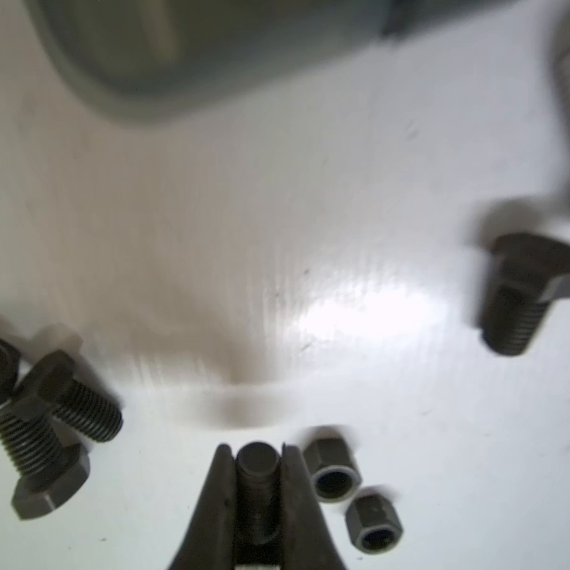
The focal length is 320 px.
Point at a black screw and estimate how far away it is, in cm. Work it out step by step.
Location: (544, 271)
Edges: (533, 337), (549, 238)
Span in pixels = sqrt((549 - 533)^2 + (337 - 238)^2) = 100 px
Actual span ≈ 2.7 cm
Distance from the camera = focal length * actual span / span in pixels = 320 * 2.7 / 100 = 8.6 cm
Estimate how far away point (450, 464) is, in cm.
13.2
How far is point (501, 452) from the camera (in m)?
0.13
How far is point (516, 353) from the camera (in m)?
0.10
